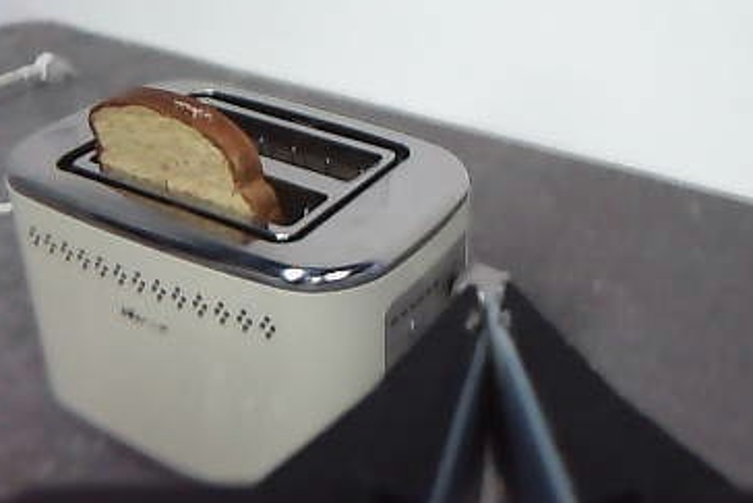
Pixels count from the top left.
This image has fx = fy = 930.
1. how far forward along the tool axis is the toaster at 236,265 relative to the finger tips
11.2 in
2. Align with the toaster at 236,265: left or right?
left
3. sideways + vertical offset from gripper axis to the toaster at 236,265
4.7 in left; 5.9 in down
